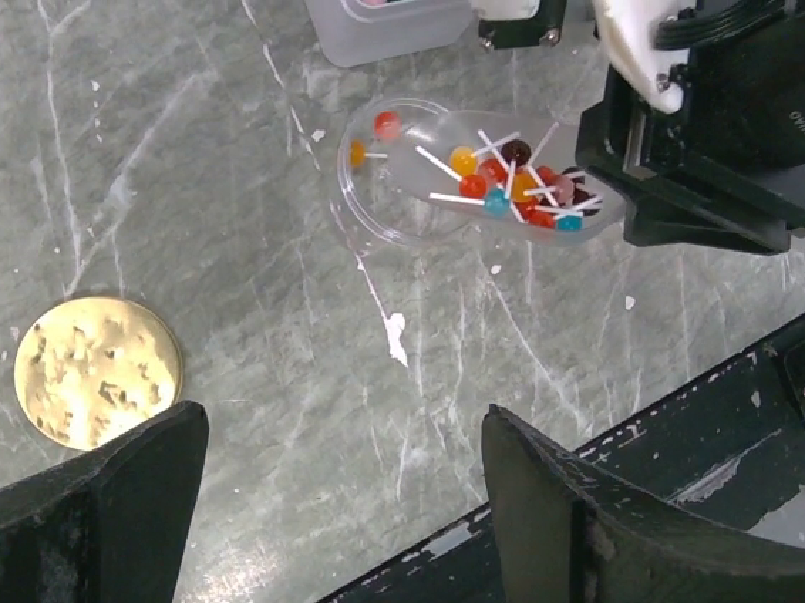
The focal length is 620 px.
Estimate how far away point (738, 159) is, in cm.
19.2
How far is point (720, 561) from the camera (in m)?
0.056
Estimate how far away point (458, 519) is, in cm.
38.9
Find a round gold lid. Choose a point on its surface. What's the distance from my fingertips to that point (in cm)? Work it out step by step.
Where the fingertips would meet: pixel (341, 414), depth ≈ 14.9 cm
Round gold lid: pixel (98, 351), depth ≈ 32.7 cm
Ahead = object depth − fingertip depth = 32.7 − 14.9 = 17.8 cm
Right of the fingertips ≈ -13.7 cm
Down from the fingertips ≈ -1.2 cm
Distance = √(ahead² + right² + down²) = √(17.8² + (-13.7)² + (-1.2)²) = 22.5 cm
